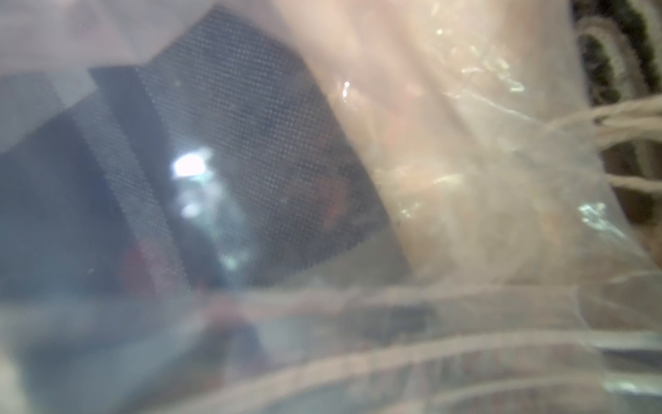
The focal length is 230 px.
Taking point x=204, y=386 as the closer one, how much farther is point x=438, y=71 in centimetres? ~2.7 cm.
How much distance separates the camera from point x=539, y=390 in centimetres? ~13.2 cm.
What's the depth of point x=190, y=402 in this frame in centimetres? ~7.9 cm.
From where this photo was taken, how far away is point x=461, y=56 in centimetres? ~10.9 cm.
